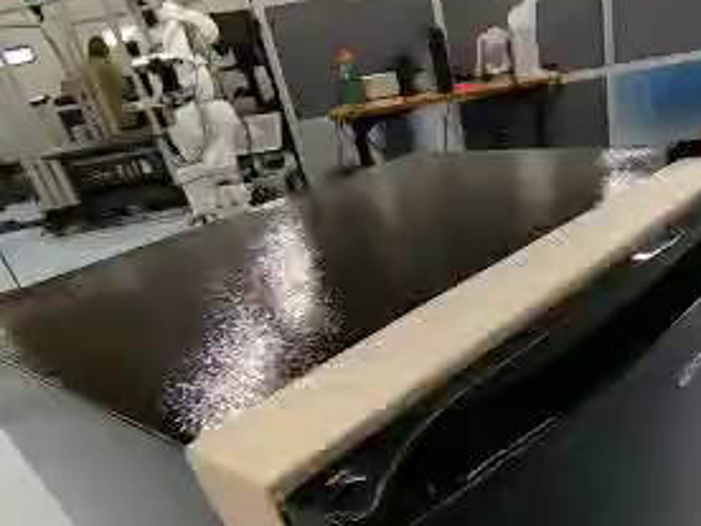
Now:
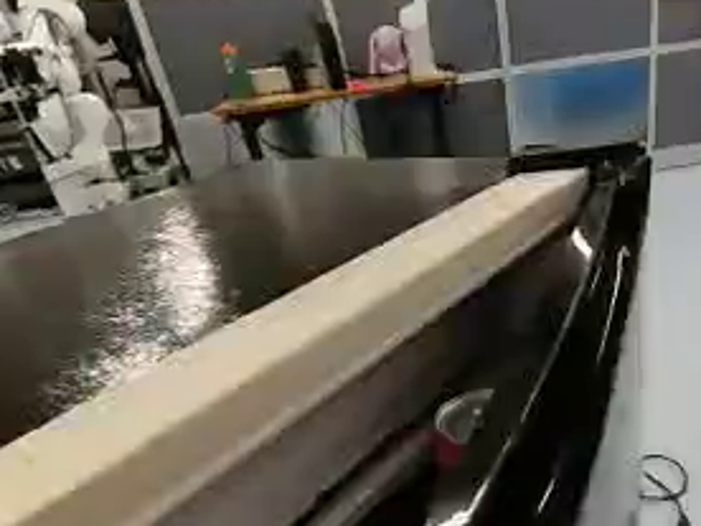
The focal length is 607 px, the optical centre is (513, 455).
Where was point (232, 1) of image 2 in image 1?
[350, 9]
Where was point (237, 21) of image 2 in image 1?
[353, 29]
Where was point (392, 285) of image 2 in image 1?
[590, 259]
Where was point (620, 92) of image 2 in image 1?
out of view
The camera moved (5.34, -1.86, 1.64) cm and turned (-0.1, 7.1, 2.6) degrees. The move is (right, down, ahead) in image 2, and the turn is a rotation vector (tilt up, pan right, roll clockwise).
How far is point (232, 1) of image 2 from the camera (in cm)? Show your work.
In image 1: (350, 9)
Lens distortion: too large to triangulate
Depth by eye ~ 258.7 cm
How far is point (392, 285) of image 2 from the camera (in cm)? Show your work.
In image 1: (590, 259)
Lens distortion: small
With the camera's turn undone = (590, 259) rotated by (0.1, -7.1, -2.6) degrees = (506, 258)
Shift in x = 506 - 392 = 114 px
Pixels from centre = 506 - 513 = -7 px
Depth = (focal length * move right - pixels from centre * move ahead) / shift = (607 * 5.34 - (-7) * 1.64) / 114 = (3241.38 - (-11.48)) / 114 = 3252.86 / 114 = 28.5 cm
